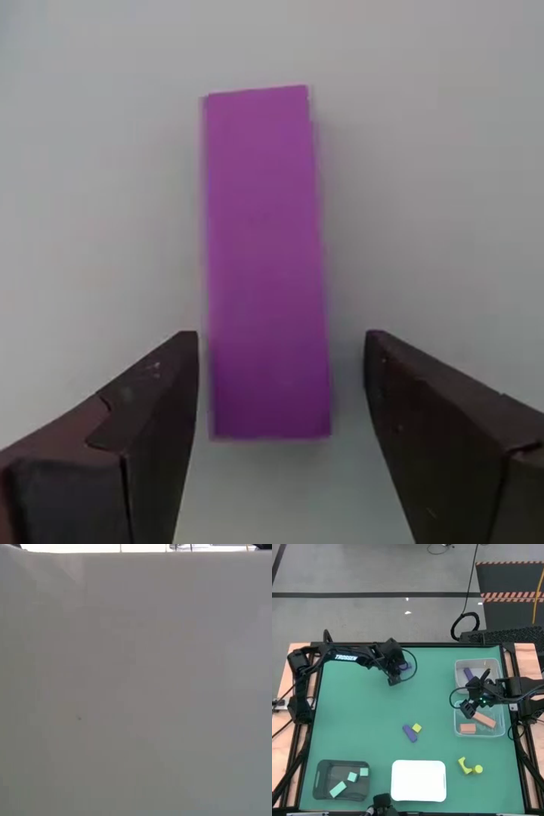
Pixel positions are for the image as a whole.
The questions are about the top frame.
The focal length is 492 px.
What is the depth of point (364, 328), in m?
0.11
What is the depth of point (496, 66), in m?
0.11
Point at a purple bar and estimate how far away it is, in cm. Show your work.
Location: (268, 261)
Edges: (208, 266), (322, 262)
Size in the image = √((322 − 208)² + (266 − 262)²) = 114 px
True size ≈ 2.3 cm
Distance = focal length × true size ÷ size in the image = 492 × 2.3 ÷ 114 = 9.9 cm
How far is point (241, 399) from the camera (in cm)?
9.5
